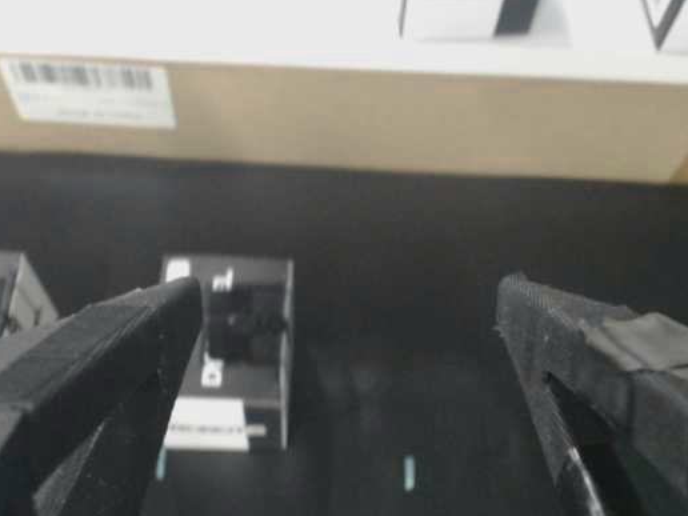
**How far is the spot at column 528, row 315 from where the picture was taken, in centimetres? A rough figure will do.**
14 centimetres.

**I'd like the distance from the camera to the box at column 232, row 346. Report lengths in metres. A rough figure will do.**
0.31 metres.

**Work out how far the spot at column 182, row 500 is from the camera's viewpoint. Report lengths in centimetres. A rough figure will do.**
34 centimetres.

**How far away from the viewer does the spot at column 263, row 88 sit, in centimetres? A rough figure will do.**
37 centimetres.

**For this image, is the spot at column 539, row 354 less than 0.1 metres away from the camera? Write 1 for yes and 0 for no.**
0

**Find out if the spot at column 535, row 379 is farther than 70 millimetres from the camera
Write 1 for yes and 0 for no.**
1

